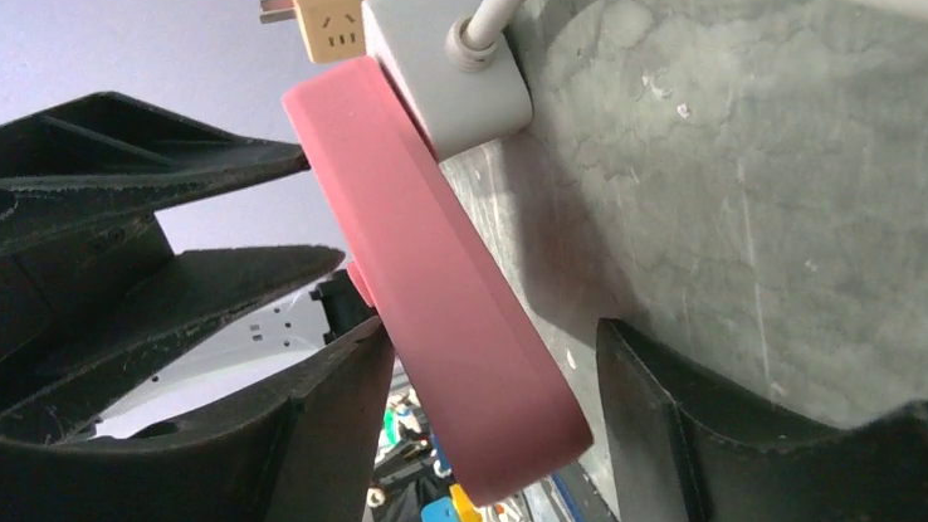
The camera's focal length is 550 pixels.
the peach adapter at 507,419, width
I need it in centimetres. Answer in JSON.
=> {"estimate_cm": 3.0}
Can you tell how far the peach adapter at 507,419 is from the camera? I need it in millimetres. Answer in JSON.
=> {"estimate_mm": 117}
